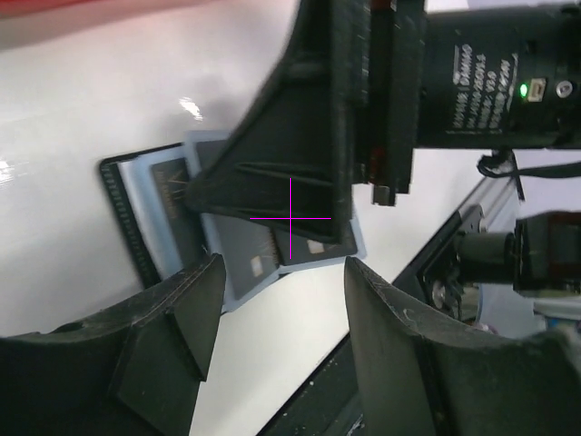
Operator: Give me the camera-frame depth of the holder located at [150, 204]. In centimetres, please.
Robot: Estimated at 17.8 cm.
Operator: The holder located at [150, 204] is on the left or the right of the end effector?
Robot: Left for the holder located at [150, 204].
